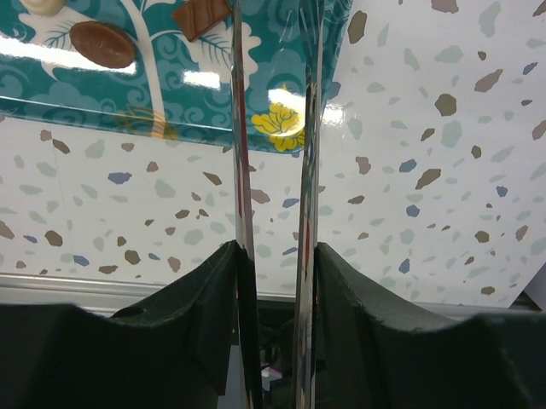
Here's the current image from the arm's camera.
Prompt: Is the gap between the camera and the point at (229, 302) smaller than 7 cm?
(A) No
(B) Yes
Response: A

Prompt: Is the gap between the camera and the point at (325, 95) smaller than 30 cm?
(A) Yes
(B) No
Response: A

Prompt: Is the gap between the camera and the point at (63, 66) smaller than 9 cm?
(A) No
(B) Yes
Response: A

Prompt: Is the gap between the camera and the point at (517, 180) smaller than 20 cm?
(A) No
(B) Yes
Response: A

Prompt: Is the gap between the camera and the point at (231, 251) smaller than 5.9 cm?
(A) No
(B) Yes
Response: A

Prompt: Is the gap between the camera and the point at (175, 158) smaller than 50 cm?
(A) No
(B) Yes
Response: B

